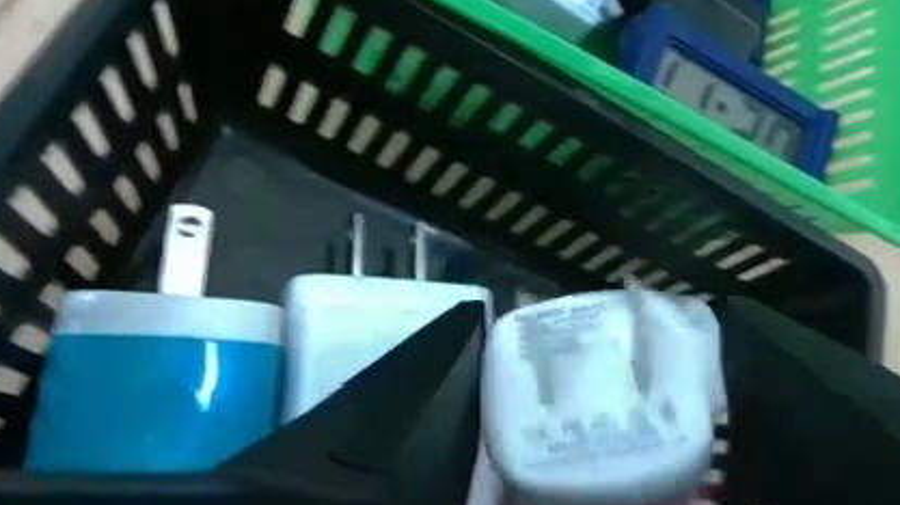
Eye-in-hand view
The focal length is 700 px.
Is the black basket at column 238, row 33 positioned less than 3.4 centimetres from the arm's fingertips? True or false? False.
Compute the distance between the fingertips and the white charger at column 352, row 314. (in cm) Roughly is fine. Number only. 5
